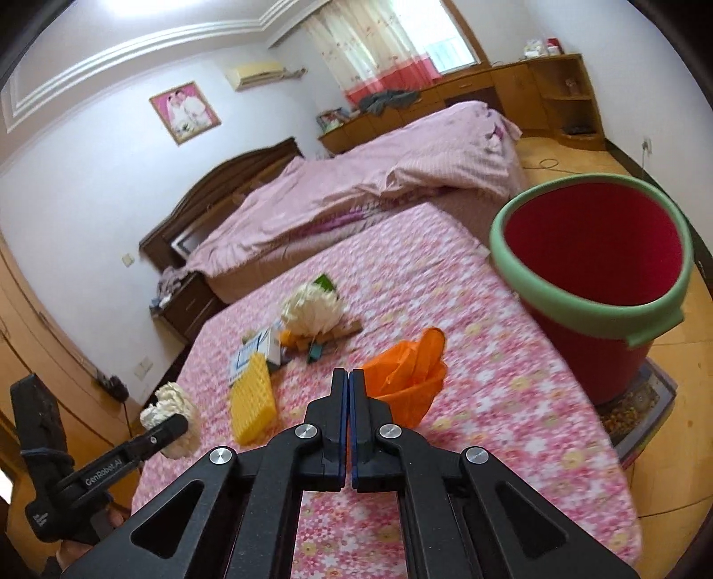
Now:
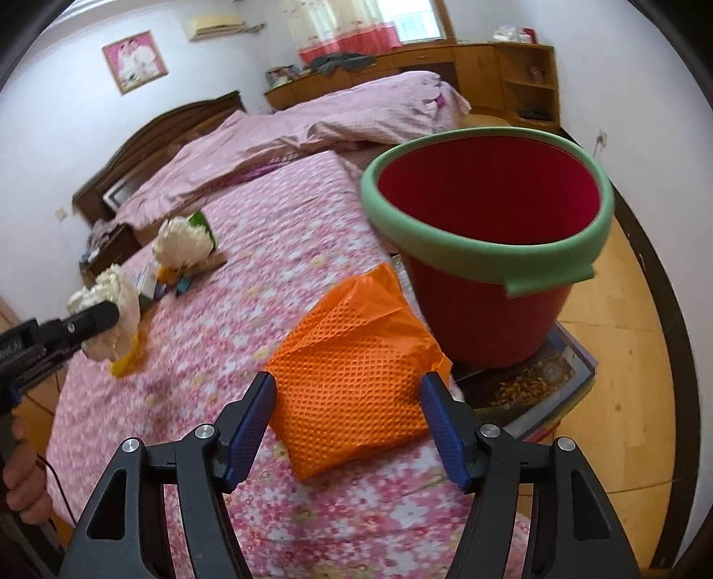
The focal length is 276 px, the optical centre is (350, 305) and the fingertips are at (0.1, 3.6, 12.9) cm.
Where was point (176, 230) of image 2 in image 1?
[312, 298]
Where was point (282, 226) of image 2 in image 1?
[418, 291]
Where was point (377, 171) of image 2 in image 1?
[501, 233]
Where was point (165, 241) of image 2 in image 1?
[300, 309]
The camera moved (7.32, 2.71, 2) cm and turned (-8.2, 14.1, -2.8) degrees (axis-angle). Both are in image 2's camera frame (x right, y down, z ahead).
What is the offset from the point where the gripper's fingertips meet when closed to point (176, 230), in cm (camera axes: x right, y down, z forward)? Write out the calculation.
Same point in image 1: (312, 298)
Lens distortion: too large to triangulate
Estimated depth ≈ 22.7 cm
Right of the camera ≈ -17.3 cm
Down from the camera ≈ -7.4 cm
Offset = (right, down, depth) − fingertips = (-17.3, -7.4, 22.7) − (0.1, 3.6, 12.9) = (-17.4, -11.0, 9.8) cm
If I closed now, would that point be between the fingertips? no
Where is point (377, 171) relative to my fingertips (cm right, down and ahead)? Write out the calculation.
Same point in image 1: (501, 233)
Lens distortion: too large to triangulate
Estimated depth ≈ 25.1 cm
Right of the camera ≈ 2.7 cm
Down from the camera ≈ -13.3 cm
Offset = (right, down, depth) − fingertips = (2.7, -13.3, 25.1) − (0.1, 3.6, 12.9) = (2.6, -16.9, 12.2) cm
If I closed now, would that point be between the fingertips? no
